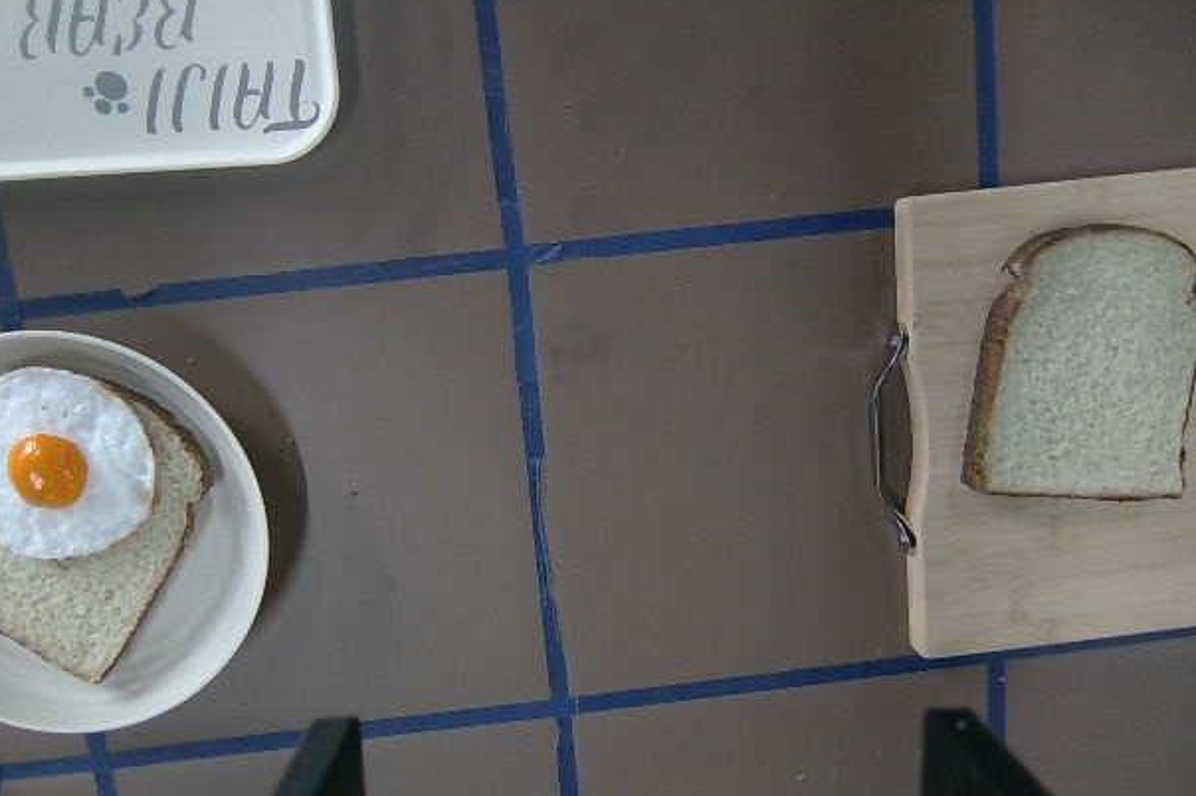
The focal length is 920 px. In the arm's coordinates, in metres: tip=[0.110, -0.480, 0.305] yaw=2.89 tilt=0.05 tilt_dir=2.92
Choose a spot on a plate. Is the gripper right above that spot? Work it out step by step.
Plate: at (193, 630)
Spot straight below the gripper: (562, 449)
Error right in the image ≈ -0.189 m
Error up in the image ≈ -0.087 m
Image right, in the arm's axes = (cos(yaw), sin(yaw)) = (cos(2.89), sin(2.89)) = (-0.969, 0.249)
Image up, in the arm's axes = (-sin(yaw), cos(yaw)) = (-0.249, -0.969)
Move = error right * image right + error up * image up = -0.189 * (-0.969, 0.249) + (-0.087) * (-0.249, -0.969) = (0.205, 0.037) m
Goal = tip + move = (0.110, -0.480) + (0.205, 0.037) = (0.315, -0.443) m
Length of the move = sqrt(0.205^2 + 0.037^2) = 0.208 m
Lined up (within 0.02 m)? 0.208 >= 0.02, so no
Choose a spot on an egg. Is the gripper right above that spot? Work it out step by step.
Egg: at (56, 460)
Spot straight below the gripper: (562, 449)
Error right in the image ≈ -0.236 m
Error up in the image ≈ 0.006 m
Image right, in the arm's axes = (cos(yaw), sin(yaw)) = (cos(2.89), sin(2.89)) = (-0.969, 0.249)
Image up, in the arm's axes = (-sin(yaw), cos(yaw)) = (-0.249, -0.969)
Move = error right * image right + error up * image up = -0.236 * (-0.969, 0.249) + 0.006 * (-0.249, -0.969) = (0.227, -0.065) m
Goal = tip + move = (0.110, -0.480) + (0.227, -0.065) = (0.337, -0.545) m
Length of the move = sqrt(0.227^2 + (-0.065)^2) = 0.236 m
Lined up (within 0.02 m)? 0.236 >= 0.02, so no
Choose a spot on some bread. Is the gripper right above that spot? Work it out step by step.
Bread: at (1090, 341)
Spot straight below the gripper: (562, 449)
Error right in the image ≈ 0.257 m
Error up in the image ≈ 0.050 m
Image right, in the arm's axes = (cos(yaw), sin(yaw)) = (cos(2.89), sin(2.89)) = (-0.969, 0.249)
Image up, in the arm's axes = (-sin(yaw), cos(yaw)) = (-0.249, -0.969)
Move = error right * image right + error up * image up = 0.257 * (-0.969, 0.249) + 0.050 * (-0.249, -0.969) = (-0.261, 0.016) m
Goal = tip + move = (0.110, -0.480) + (-0.261, 0.016) = (-0.151, -0.464) m
Length of the move = sqrt((-0.261)^2 + 0.016^2) = 0.261 m
Lined up (within 0.02 m)? 0.261 >= 0.02, so no
